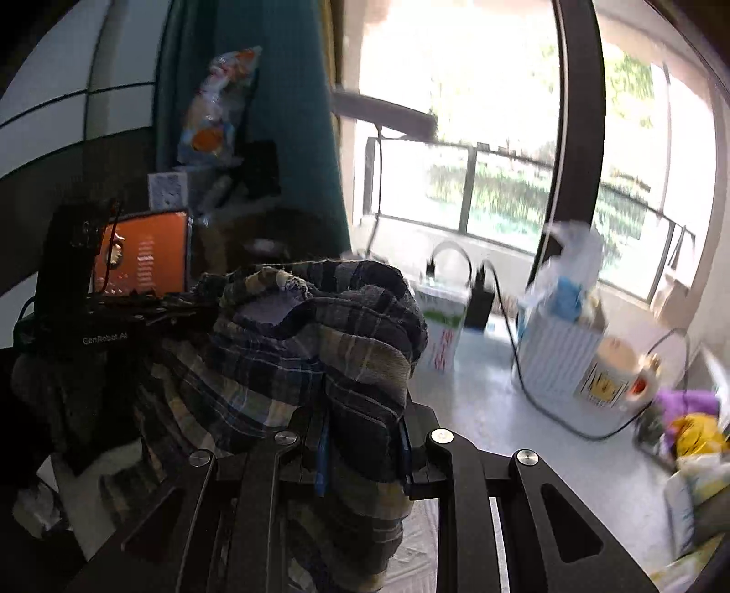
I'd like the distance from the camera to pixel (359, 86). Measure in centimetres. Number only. 158.3
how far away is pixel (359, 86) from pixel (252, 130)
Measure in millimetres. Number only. 1650
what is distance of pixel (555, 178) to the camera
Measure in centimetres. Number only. 32.7
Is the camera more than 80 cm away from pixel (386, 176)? Yep.
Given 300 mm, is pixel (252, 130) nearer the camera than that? Nope.
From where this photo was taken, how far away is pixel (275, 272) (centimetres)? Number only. 13.9
